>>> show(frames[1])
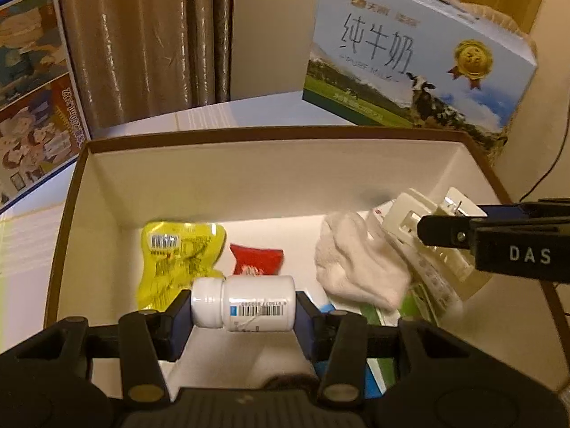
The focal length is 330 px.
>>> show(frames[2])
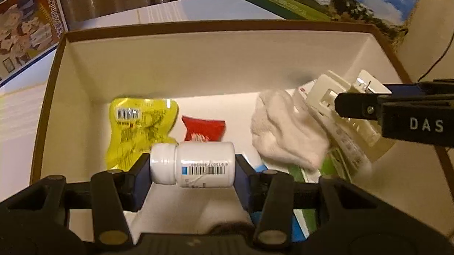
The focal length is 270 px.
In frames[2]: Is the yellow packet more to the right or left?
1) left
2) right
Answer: 1) left
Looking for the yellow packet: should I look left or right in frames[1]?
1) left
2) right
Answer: 1) left
